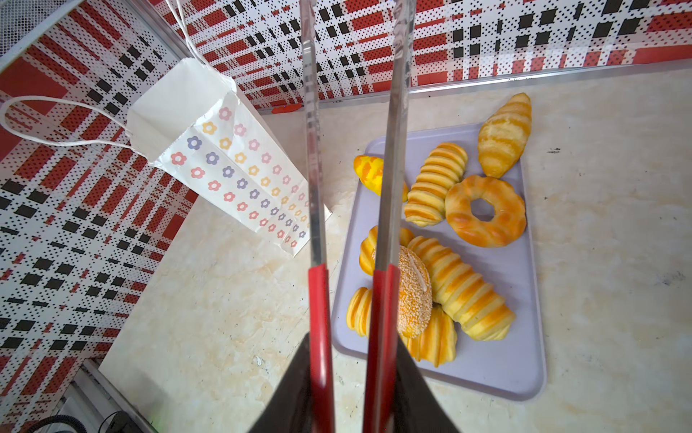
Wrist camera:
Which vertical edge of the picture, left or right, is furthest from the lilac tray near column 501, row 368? left
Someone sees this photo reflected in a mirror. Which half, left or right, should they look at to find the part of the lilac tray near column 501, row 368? left
